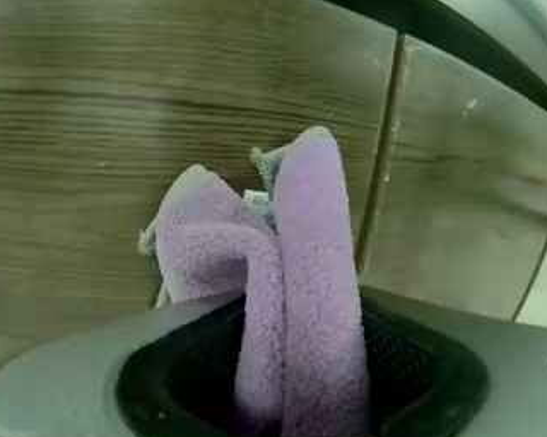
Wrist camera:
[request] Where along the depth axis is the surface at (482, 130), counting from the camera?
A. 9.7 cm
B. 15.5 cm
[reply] B
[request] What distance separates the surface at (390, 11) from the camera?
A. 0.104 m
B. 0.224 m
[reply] A
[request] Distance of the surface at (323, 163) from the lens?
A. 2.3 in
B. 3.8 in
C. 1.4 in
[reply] B
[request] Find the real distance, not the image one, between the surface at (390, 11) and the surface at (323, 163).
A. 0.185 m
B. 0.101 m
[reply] B
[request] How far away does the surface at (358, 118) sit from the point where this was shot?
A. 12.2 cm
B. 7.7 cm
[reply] A
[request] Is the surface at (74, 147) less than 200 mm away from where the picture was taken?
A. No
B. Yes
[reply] B
